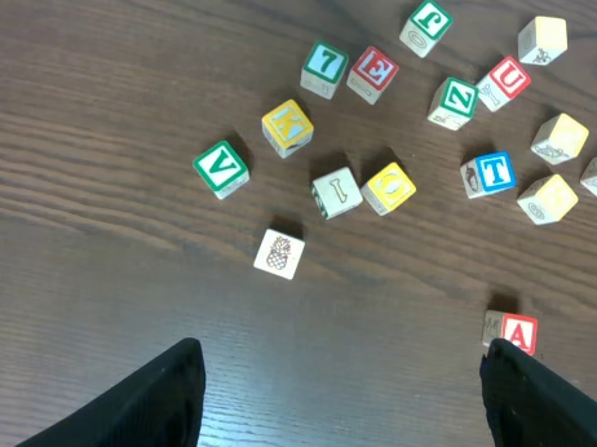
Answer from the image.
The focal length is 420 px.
Operator: the cube located at (221, 168), width
Measure in millimeters.
Robot: 30 mm
Operator: what is distance of the cube located at (221, 168) to the camera
Measure in millimeters.
Robot: 312 mm
